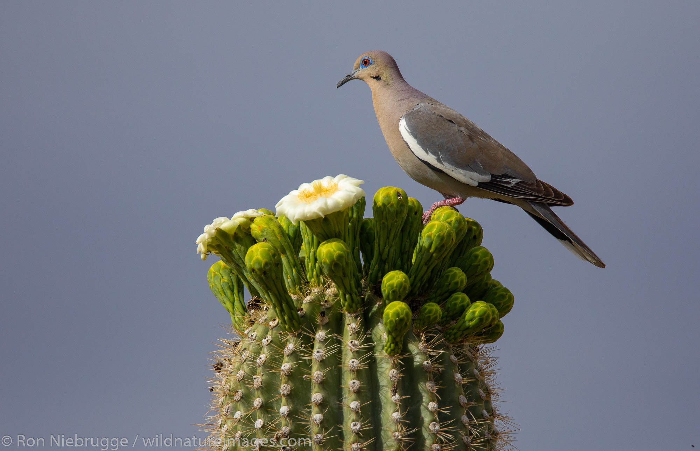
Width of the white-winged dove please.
94 millimeters
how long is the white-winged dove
275 millimeters
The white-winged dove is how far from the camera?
666 millimeters
